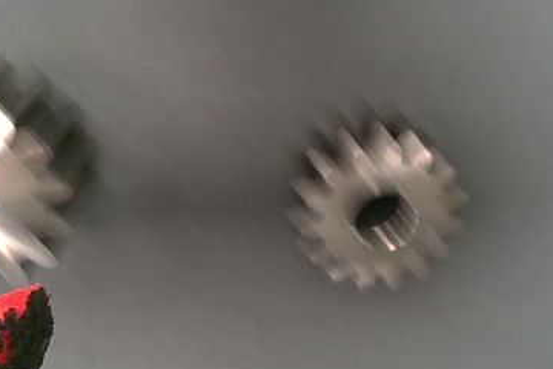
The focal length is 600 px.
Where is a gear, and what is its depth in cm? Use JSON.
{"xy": [377, 216], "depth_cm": 15.9}
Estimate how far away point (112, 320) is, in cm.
19.3
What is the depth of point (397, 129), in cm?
16.9
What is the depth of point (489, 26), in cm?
15.8
